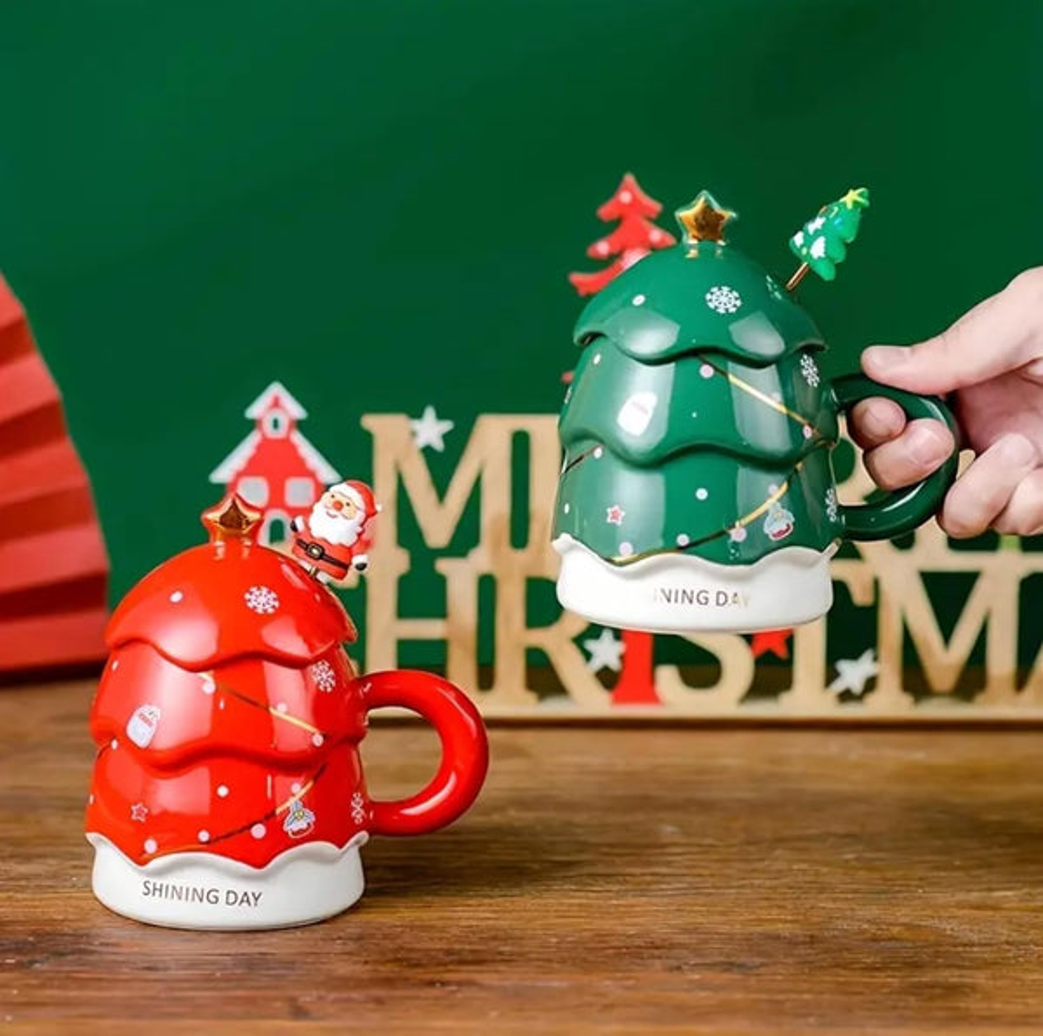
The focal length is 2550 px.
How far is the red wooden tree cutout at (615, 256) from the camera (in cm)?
120.5
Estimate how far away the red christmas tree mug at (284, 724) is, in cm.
84.0
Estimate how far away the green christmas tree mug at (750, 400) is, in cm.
83.2
